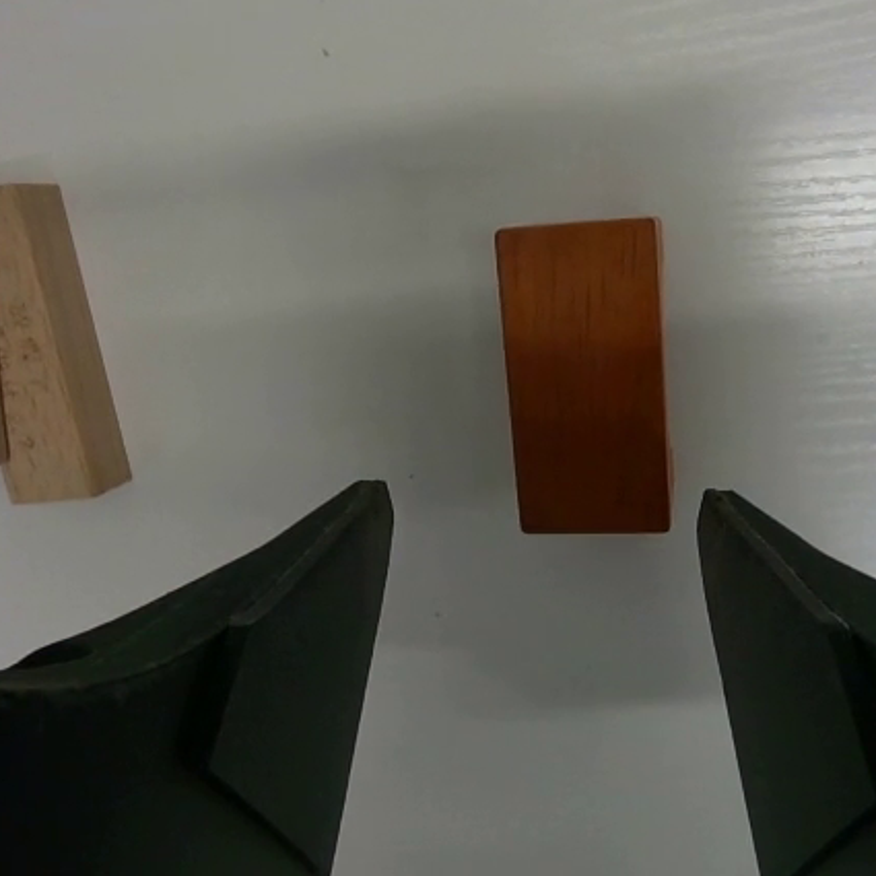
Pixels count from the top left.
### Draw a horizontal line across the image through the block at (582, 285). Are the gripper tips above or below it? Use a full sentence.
The gripper tips appear below the block at (582, 285) in the image.

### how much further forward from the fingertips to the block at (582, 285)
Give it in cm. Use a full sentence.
Ignoring sideways offset, the block at (582, 285) is ahead of the fingertips along the gripper's axis by 2.8 cm.

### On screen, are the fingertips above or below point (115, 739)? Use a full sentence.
The fingertips appear above point (115, 739) in the camera image.

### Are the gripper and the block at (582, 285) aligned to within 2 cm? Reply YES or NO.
NO

